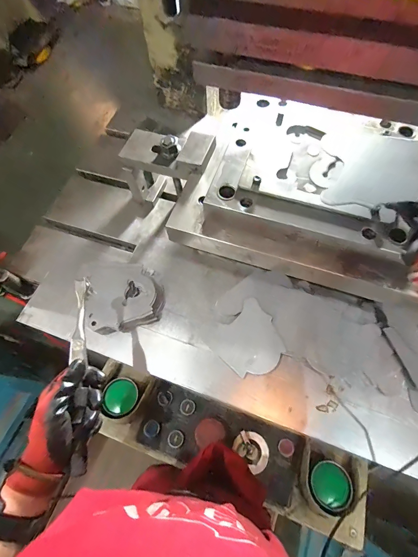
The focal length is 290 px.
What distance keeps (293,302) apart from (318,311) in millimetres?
48

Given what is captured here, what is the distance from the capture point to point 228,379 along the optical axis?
1.734 ft

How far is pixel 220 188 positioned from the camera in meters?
0.465

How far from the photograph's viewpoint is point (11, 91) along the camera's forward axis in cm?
200.6

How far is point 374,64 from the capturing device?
0.735 ft

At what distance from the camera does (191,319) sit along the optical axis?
577 mm

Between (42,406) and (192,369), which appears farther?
(192,369)

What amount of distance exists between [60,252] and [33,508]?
0.458 m

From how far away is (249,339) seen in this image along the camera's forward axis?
546 mm

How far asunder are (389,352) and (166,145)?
55.4 centimetres

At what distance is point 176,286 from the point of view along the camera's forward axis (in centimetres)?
60.7

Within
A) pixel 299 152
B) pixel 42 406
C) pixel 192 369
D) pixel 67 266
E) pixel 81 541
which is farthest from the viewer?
pixel 67 266

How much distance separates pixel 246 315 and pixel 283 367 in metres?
0.114

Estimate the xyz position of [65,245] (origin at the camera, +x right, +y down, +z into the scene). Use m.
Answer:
(-0.313, -0.072, 0.635)

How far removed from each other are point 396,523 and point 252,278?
2.130 feet

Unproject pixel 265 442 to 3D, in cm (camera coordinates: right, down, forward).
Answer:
(10.7, 31.0, 54.9)

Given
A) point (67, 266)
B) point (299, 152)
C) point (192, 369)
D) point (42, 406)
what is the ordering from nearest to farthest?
point (42, 406)
point (299, 152)
point (192, 369)
point (67, 266)

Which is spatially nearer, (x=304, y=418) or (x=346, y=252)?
(x=346, y=252)

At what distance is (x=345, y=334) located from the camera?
539mm

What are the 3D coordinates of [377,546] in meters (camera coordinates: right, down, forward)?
(0.390, 0.617, 0.671)

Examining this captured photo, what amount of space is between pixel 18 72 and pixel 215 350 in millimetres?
2476

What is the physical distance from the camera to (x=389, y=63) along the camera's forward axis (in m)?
0.220

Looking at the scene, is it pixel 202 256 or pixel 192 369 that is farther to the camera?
pixel 202 256
